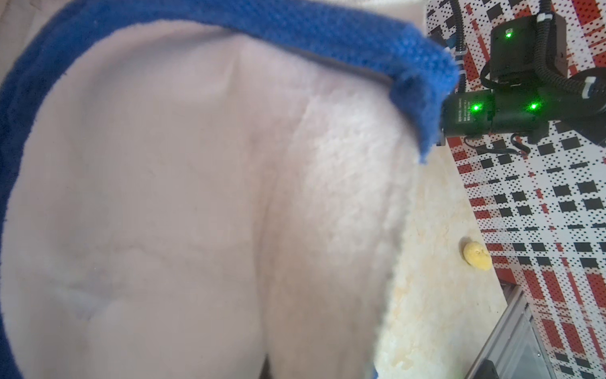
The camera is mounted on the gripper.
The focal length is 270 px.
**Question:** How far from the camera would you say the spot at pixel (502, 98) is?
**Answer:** 14.2 inches from the camera.

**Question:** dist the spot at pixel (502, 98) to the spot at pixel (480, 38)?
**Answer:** Approximately 10.6 inches.

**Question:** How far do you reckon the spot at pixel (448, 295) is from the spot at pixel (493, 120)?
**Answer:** Looks like 12.2 inches.

